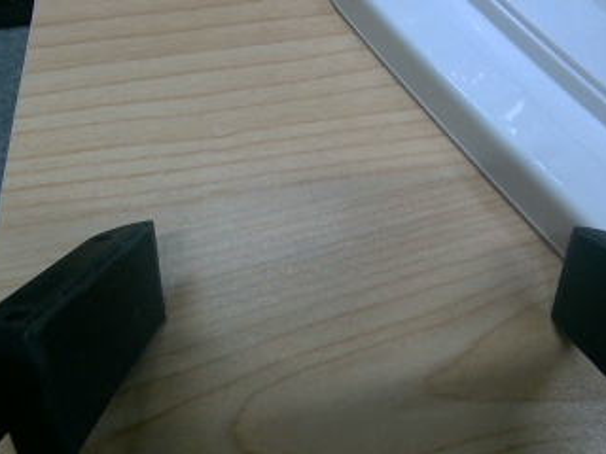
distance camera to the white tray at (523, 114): 11.3 cm
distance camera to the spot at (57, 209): 11.0 cm
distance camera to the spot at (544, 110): 11.4 cm
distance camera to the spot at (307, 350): 9.5 cm
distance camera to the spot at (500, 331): 9.6 cm
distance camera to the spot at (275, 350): 9.5 cm
